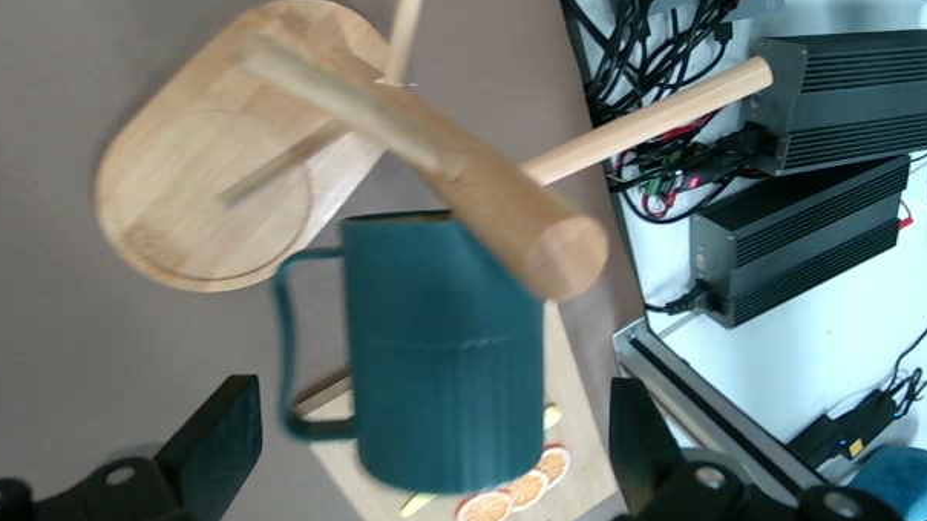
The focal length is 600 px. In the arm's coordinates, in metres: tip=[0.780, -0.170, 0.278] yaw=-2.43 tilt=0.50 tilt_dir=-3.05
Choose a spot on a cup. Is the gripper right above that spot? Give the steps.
Cup: at (437, 351)
Going straight down, the gripper lands at: (387, 326)
Error right in the image: about 0.013 m
Error up in the image: about -0.008 m
Image right, in the arm's axes = (cos(yaw), sin(yaw)) = (cos(-2.43), sin(-2.43)) = (-0.757, -0.653)
Image up, in the arm's axes = (-sin(yaw), cos(yaw)) = (0.653, -0.757)
Move = error right * image right + error up * image up = 0.013 * (-0.757, -0.653) + (-0.008) * (0.653, -0.757) = (-0.015, -0.002) m
New position = tip + move = (0.780, -0.170) + (-0.015, -0.002) = (0.765, -0.172) m
Length of the move = sqrt((-0.015)^2 + (-0.002)^2) = 0.015 m
Lined up (within 0.02 m)? 0.015 < 0.02, so yes
